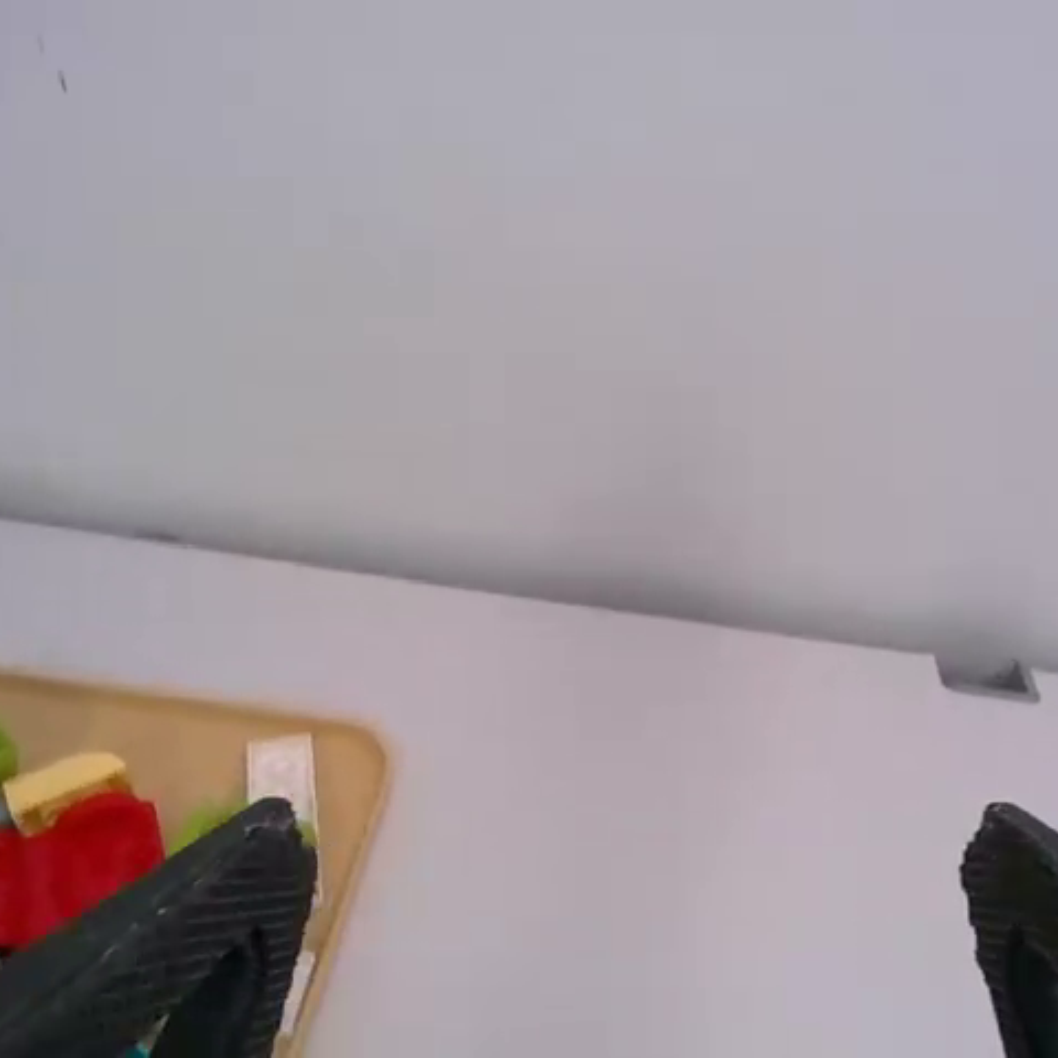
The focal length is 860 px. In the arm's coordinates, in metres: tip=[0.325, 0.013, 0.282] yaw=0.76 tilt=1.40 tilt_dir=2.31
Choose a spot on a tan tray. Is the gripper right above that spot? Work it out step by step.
Tan tray: at (360, 761)
Spot straight below the gripper: below the picture
Offset right in the picture ≈ -0.110 m
Offset up in the picture ≈ 0.245 m
Picture right, in the arm's axes = (cos(yaw), sin(yaw)) = (cos(0.76), sin(0.76)) = (0.725, 0.689)
Picture up, in the arm's axes = (-sin(yaw), cos(yaw)) = (-0.689, 0.725)
Move = offset right × picture right + offset up × picture up = -0.110 × (0.725, 0.689) + 0.245 × (-0.689, 0.725) = (-0.249, 0.102) m
New position = tip + move = (0.325, 0.013) + (-0.249, 0.102) = (0.076, 0.115) m
Length of the move = √((-0.249)² + 0.102²) = 0.269 m
Lined up (within 0.02 m)? 0.269 ≥ 0.02, so no
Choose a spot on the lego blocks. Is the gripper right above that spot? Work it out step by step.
Lego blocks: at (40, 878)
Spot straight below the gripper: below the picture
Offset right in the picture ≈ -0.223 m
Offset up in the picture ≈ 0.154 m
Picture right, in the arm's axes = (cos(yaw), sin(yaw)) = (cos(0.76), sin(0.76)) = (0.725, 0.689)
Picture up, in the arm's axes = (-sin(yaw), cos(yaw)) = (-0.689, 0.725)
Move = offset right × picture right + offset up × picture up = -0.223 × (0.725, 0.689) + 0.154 × (-0.689, 0.725) = (-0.268, -0.042) m
New position = tip + move = (0.325, 0.013) + (-0.268, -0.042) = (0.057, -0.029) m
Length of the move = √((-0.268)² + (-0.042)²) = 0.271 m
Lined up (within 0.02 m)? 0.271 ≥ 0.02, so no
